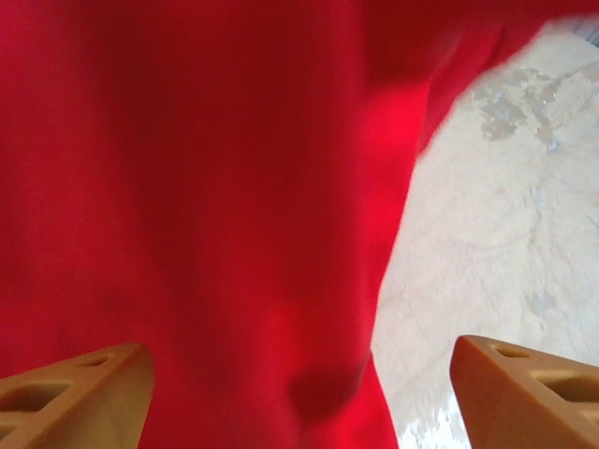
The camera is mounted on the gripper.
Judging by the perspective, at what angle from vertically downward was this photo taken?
28 deg.
